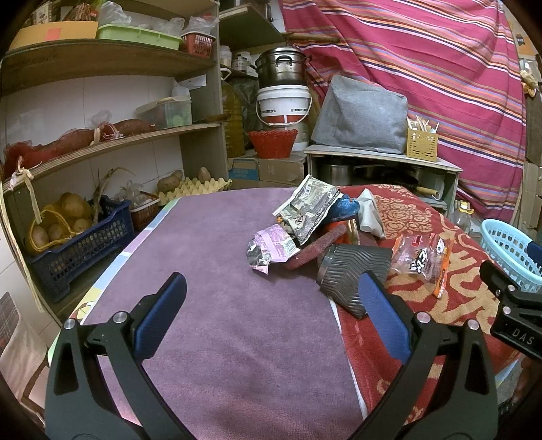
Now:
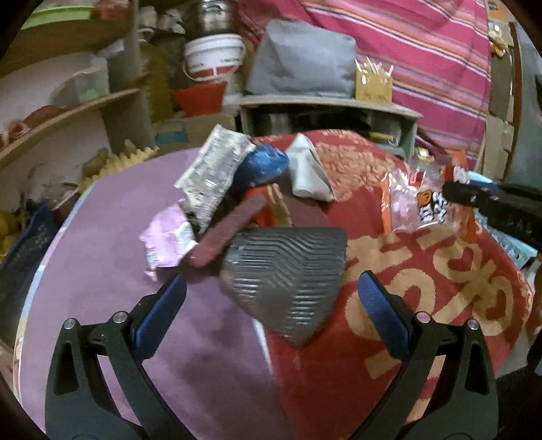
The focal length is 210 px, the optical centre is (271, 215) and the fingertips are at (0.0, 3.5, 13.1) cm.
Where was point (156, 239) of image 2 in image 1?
[267, 245]
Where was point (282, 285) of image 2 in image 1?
[355, 276]
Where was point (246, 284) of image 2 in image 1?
[334, 274]
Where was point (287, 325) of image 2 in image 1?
[354, 303]
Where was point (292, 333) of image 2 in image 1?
[356, 309]
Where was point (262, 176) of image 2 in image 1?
[343, 214]
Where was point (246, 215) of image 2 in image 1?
[336, 235]
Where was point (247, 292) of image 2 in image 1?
[334, 280]
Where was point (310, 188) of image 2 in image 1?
[371, 225]
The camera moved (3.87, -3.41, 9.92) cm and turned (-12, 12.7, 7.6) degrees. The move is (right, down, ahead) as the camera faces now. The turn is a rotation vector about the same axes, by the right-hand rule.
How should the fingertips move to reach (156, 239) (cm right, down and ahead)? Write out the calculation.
Same point in image 1: (267, 245)
Lens distortion: too large to triangulate
Depth ≈ 16.5 cm
Right of the camera ≈ -10.2 cm
Down from the camera ≈ 2.1 cm
Offset = (right, down, depth) - fingertips = (-10.2, 2.1, 16.5) - (0.0, 3.5, 13.1) = (-10.2, -1.4, 3.4) cm
Between the fingers? no
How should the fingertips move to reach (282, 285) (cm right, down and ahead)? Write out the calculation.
Same point in image 1: (355, 276)
Lens distortion: small
With the camera's turn undone = (355, 276) rotated by (12, -12.7, -7.6) degrees = (307, 221)
Shift in y = 221 - 285 = -64 px
Pixels from centre = 221 - 215 = 6 px
Depth = (focal length × move down - pixels from centre × move ahead) / shift = (210 × (-3.41) - 6 × 9.92) / (-64) = (-716.1 - 59.52) / (-64) = -775.62 / (-64) = 12.1 cm
Right of the camera ≈ 0.7 cm
Down from the camera ≈ 4.2 cm
Offset = (right, down, depth) - fingertips = (0.7, 4.2, 12.1) - (0.0, 3.5, 13.1) = (0.7, 0.7, -1.0) cm
Between the fingers? yes
